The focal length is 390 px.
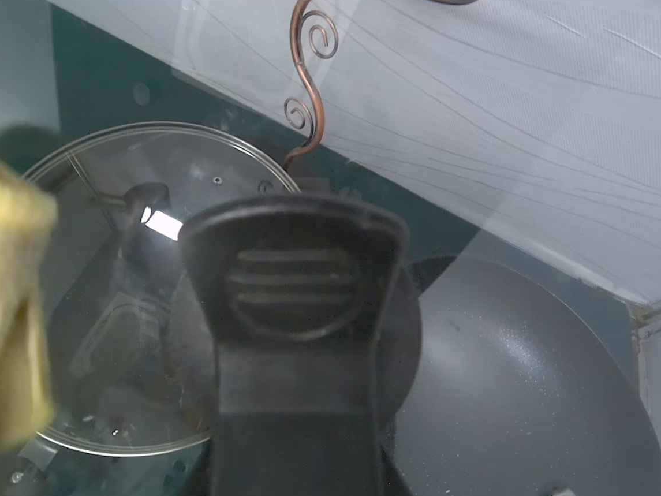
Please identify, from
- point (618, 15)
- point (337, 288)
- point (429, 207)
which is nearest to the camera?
point (337, 288)

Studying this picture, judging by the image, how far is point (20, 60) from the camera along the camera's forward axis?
20.71 inches

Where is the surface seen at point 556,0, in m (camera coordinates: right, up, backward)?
(0.211, 0.220, -0.394)

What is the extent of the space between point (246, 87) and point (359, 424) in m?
0.613

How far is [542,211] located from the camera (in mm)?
544

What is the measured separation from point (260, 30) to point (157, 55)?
0.214 m

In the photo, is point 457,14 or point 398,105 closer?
point 457,14

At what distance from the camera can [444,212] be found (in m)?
0.609

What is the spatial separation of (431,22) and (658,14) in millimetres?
192

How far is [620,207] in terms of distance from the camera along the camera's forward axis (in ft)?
1.645

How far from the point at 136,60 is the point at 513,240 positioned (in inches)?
25.09

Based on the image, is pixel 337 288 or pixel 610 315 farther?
pixel 610 315

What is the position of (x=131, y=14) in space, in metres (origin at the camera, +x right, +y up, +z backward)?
(-0.328, 0.359, -0.591)

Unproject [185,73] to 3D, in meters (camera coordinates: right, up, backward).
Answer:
(-0.242, 0.272, -0.612)

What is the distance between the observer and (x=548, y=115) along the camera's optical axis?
46.3cm

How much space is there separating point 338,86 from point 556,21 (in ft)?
0.817

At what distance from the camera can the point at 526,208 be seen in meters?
0.550

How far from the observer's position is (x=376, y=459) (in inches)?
2.70

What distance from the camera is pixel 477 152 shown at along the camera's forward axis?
52.5cm

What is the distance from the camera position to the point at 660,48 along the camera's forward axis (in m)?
0.392

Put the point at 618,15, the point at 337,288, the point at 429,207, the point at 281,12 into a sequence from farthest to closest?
the point at 429,207
the point at 281,12
the point at 618,15
the point at 337,288

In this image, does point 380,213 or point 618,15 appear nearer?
point 380,213

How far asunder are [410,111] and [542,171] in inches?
6.77
